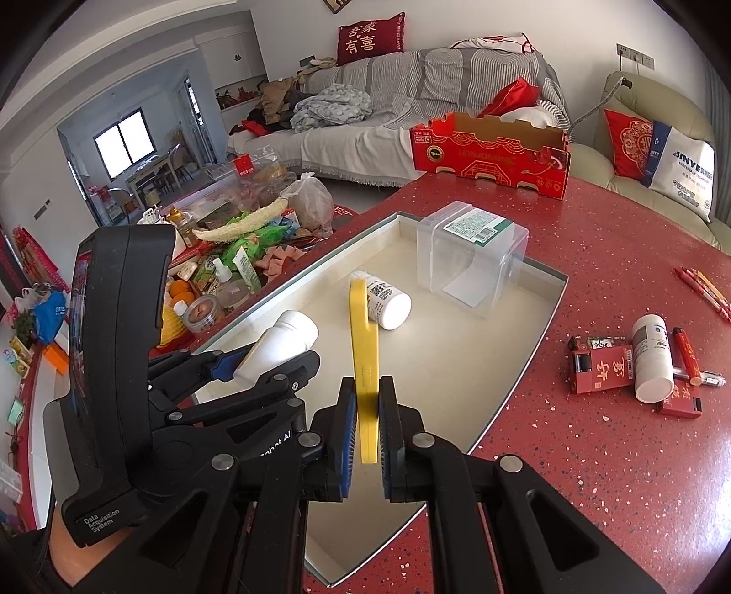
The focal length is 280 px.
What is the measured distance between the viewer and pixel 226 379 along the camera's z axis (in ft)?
0.538

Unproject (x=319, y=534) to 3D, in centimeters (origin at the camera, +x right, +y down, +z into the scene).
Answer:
(-3.1, 14.0, 13.5)

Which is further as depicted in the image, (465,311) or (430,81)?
(430,81)

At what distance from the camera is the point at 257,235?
22.86 inches

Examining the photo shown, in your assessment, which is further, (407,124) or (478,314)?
(407,124)

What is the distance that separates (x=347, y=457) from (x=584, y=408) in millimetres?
191

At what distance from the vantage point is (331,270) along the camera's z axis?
0.280 metres

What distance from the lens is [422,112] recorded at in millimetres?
1409

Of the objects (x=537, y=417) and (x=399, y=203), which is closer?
(x=537, y=417)

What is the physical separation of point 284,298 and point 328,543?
0.208 m

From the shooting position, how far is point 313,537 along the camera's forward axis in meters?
0.134

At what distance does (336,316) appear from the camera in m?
0.259

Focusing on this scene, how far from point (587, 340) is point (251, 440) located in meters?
0.247

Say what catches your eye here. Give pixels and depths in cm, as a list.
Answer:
- yellow card [364, 361]: 10.9 cm

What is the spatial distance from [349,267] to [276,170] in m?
0.572

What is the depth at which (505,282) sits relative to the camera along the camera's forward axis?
208 mm

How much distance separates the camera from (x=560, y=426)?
0.155m

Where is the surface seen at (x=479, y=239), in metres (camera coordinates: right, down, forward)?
(0.081, -0.054, 0.190)
